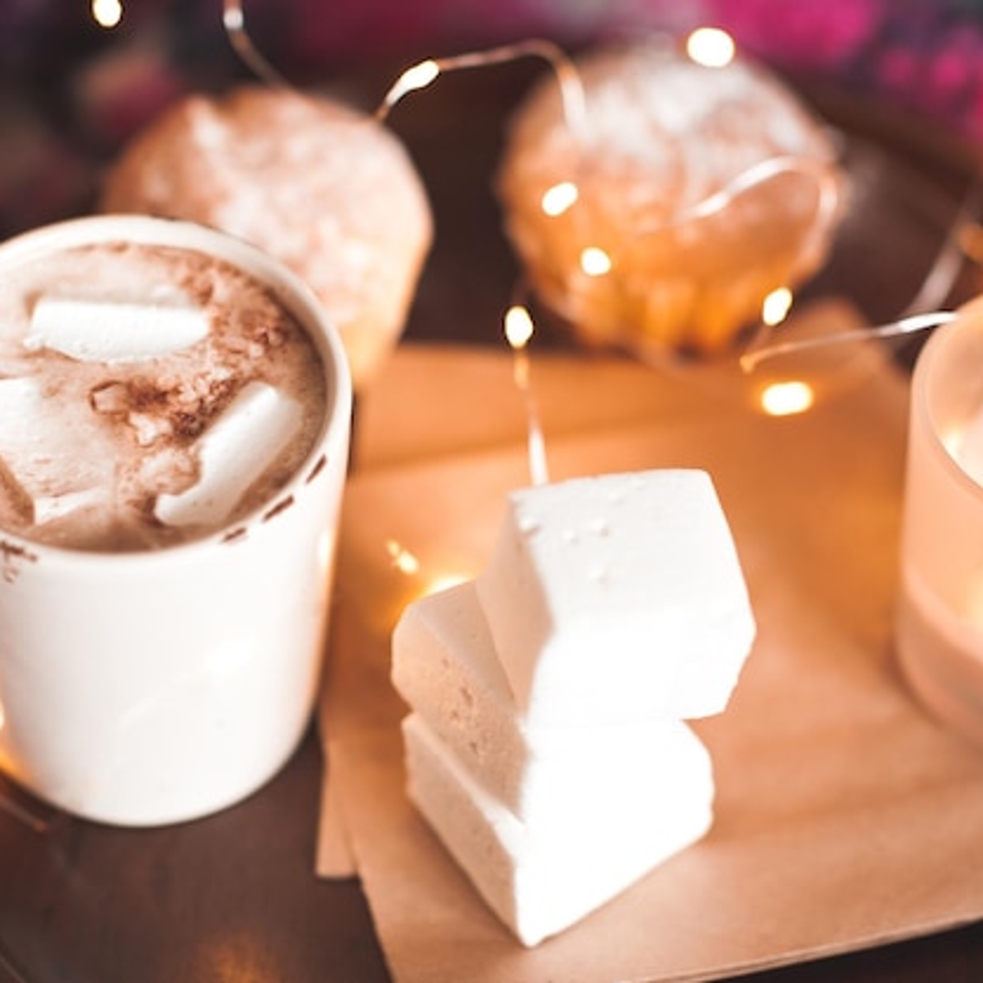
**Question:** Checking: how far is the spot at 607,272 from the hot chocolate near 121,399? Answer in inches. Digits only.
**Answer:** 6.0

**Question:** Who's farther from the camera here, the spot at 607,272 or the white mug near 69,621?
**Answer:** spot at 607,272

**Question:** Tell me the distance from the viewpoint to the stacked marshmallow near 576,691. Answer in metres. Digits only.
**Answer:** 0.428

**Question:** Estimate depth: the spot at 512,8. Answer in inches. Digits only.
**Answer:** 25.2

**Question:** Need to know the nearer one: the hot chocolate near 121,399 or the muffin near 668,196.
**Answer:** hot chocolate

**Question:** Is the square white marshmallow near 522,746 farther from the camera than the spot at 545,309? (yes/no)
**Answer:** no

